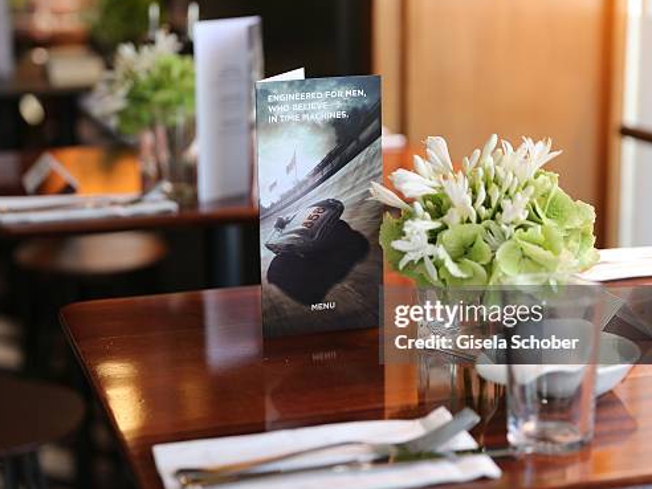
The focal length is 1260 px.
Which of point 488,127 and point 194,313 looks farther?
point 488,127

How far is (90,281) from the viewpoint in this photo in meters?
4.10

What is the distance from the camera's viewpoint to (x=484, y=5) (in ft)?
12.8

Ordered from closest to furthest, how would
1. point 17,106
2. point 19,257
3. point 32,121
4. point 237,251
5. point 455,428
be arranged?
point 455,428, point 237,251, point 19,257, point 17,106, point 32,121

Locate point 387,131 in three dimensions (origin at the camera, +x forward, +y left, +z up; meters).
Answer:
(3.72, -0.18, 0.33)

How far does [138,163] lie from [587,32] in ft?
5.32

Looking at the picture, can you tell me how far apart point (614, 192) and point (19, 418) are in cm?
240

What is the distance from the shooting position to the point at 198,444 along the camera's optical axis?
4.21ft

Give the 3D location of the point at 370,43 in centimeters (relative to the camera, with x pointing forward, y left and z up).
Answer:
(393, -14, 63)

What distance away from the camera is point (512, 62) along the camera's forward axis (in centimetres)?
398

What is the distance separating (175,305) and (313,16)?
2604 mm

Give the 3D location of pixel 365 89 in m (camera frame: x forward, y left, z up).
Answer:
(1.64, -0.05, 0.20)

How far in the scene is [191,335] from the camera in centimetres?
167

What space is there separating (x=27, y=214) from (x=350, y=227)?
1.06 metres

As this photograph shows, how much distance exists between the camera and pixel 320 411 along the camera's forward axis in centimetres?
139

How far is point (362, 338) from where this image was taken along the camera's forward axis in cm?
166

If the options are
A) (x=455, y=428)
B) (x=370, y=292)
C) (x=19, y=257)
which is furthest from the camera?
(x=19, y=257)

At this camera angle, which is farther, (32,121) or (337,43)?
(32,121)

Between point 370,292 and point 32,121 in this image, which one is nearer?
point 370,292

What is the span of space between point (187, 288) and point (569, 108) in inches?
61.5

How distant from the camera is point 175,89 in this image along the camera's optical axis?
2.81 meters

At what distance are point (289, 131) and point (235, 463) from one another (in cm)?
51

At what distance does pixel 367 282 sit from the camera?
1.68 m
